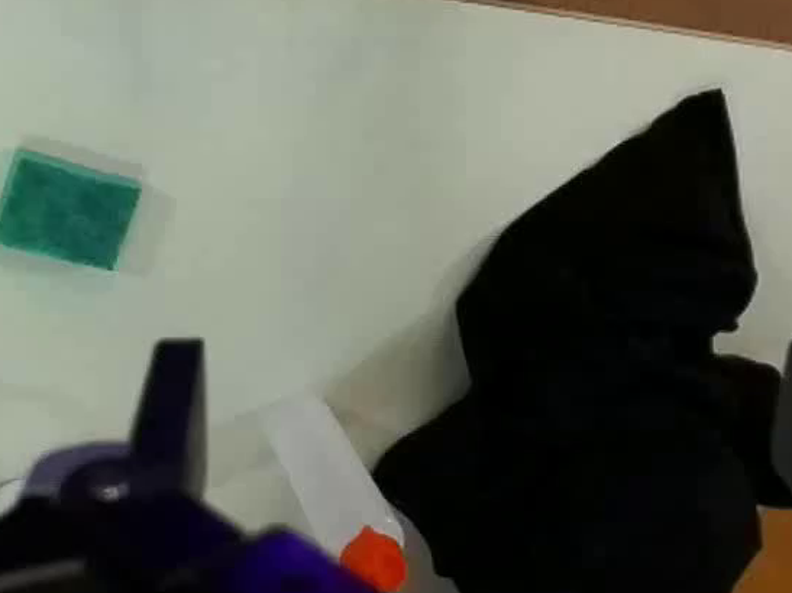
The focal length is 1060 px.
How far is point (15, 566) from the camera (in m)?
0.111
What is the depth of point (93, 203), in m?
0.680
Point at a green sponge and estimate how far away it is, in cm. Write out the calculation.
Location: (65, 208)
Opposite edges: (2, 193), (128, 230)
Size in pixels = sqrt((128 - 2)**2 + (230 - 193)**2) = 131 px
True size ~ 8.3 cm
Depth = focal length * true size / size in pixels = 1060 * 8.3 / 131 = 67.2 cm
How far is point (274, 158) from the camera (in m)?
0.721
